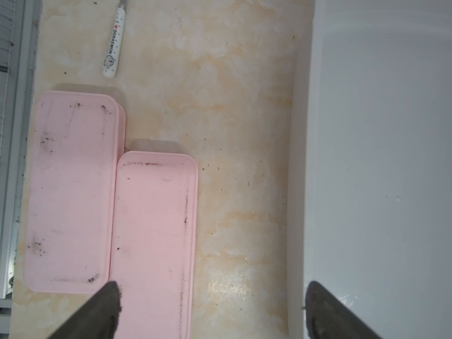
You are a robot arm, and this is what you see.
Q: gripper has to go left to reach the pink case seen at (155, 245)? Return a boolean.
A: true
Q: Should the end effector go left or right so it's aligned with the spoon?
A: left
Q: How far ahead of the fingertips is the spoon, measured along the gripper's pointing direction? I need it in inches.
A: 9 in
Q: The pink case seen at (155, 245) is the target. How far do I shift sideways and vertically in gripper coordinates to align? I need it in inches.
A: left 2 in / down 3 in
